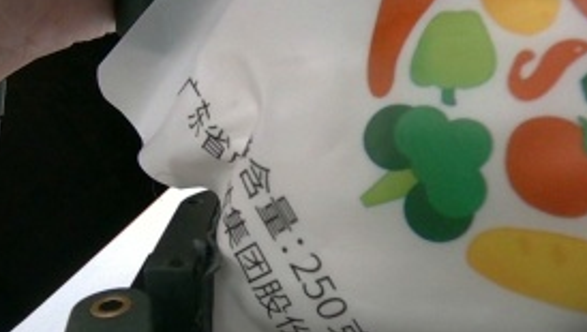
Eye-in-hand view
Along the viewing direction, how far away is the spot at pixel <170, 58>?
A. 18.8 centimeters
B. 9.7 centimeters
B
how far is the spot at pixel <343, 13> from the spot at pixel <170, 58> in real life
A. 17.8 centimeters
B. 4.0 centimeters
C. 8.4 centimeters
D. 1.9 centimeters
B
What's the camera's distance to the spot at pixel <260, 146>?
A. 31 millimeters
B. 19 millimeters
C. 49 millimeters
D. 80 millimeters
D
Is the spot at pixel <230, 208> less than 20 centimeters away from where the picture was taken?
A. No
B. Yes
B
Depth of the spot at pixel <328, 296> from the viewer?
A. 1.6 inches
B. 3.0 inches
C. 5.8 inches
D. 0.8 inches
B
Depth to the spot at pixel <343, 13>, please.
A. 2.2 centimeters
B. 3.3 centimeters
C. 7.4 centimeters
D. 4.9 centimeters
C
